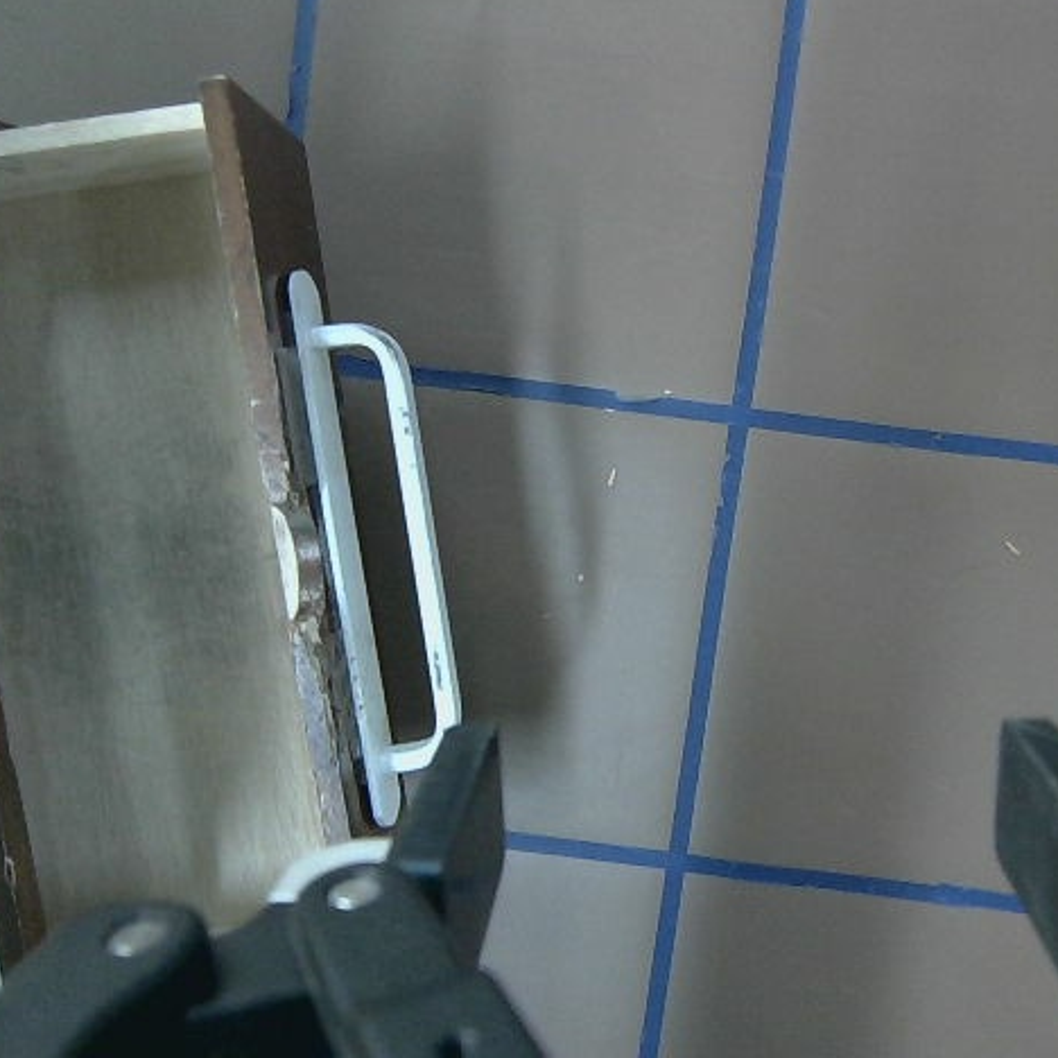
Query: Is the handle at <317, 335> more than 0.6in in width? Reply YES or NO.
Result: YES
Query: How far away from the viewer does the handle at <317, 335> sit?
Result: 369mm
